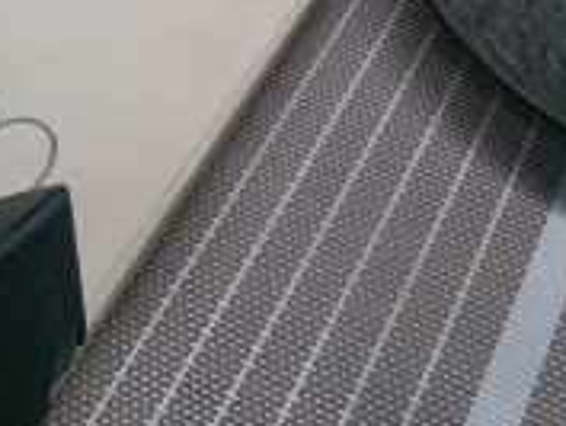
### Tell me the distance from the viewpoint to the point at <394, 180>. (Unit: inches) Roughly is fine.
Looks like 7 inches.

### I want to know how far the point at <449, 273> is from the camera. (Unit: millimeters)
169 millimeters.

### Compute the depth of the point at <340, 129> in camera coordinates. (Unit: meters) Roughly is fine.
That's 0.19 meters.

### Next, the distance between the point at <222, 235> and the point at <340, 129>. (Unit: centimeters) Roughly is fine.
I'd say 4 centimeters.

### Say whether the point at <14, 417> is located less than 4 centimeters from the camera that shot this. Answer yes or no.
No.

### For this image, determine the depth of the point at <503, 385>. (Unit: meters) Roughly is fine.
Roughly 0.16 meters.

